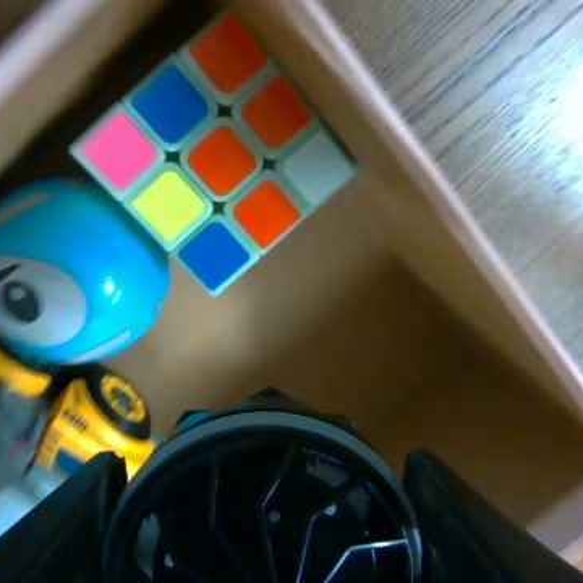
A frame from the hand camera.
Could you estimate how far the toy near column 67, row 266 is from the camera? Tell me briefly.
Close to 5.7 inches.
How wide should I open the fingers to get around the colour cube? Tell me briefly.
roughly 2.2 inches
